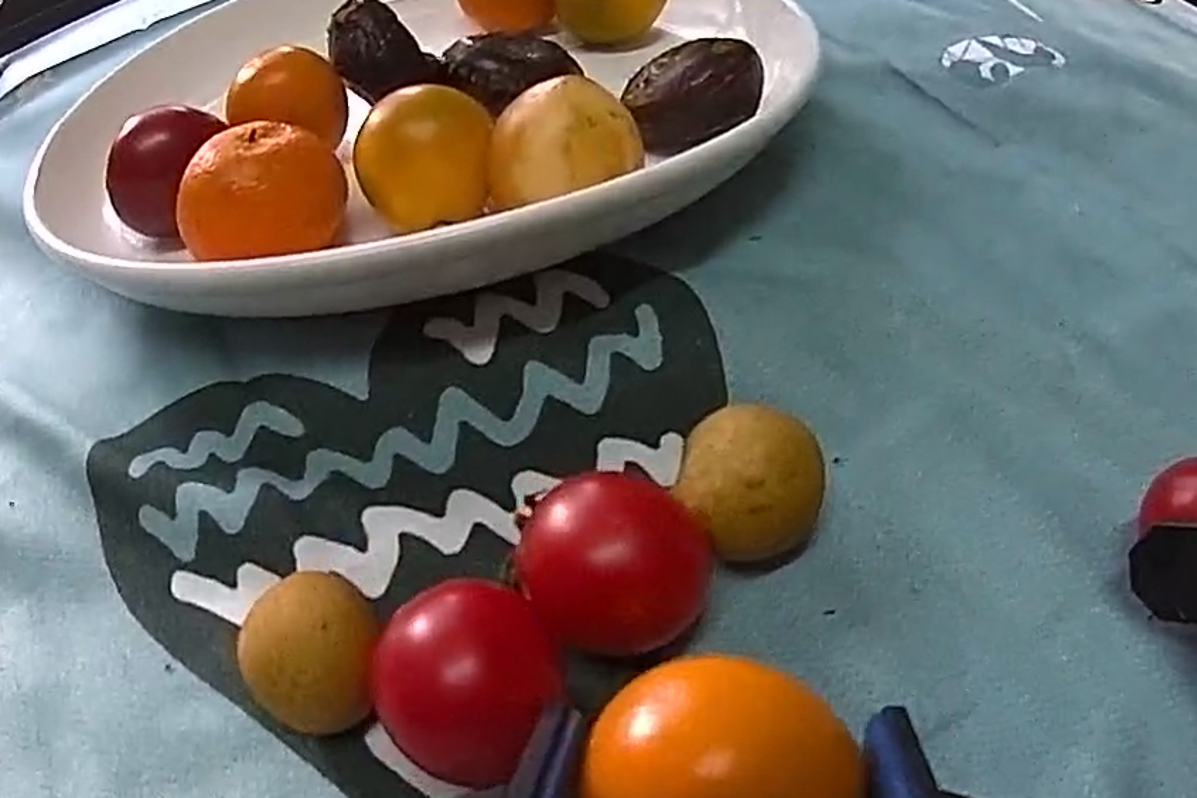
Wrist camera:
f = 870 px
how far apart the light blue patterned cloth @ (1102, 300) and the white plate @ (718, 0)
~18.7 cm.
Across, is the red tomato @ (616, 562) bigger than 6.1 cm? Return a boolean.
False
